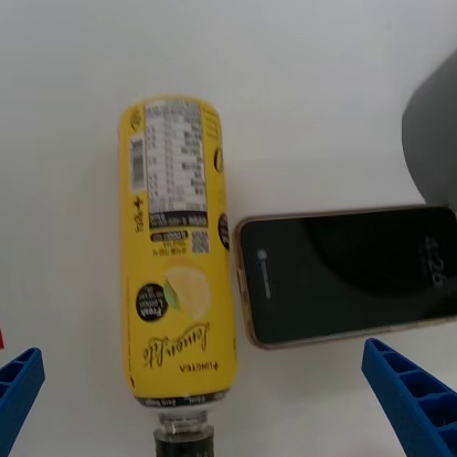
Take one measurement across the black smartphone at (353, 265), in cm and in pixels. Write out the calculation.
True size ≈ 7.8 cm
Opposite edges: (346, 210), (362, 334)
Apparent size = √((362 - 346)² + (334 - 210)²) = 125 px
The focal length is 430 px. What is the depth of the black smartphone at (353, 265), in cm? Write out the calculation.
Depth = focal length · true size / apparent size = 430 · 7.8 / 125 = 26.8 cm
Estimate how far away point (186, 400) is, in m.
0.212
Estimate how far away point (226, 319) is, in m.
0.227
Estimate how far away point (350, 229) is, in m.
0.277
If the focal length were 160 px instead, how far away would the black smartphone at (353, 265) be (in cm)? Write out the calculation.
Depth = focal length · true size / apparent size = 160 · 7.8 / 125 = 10.0 cm
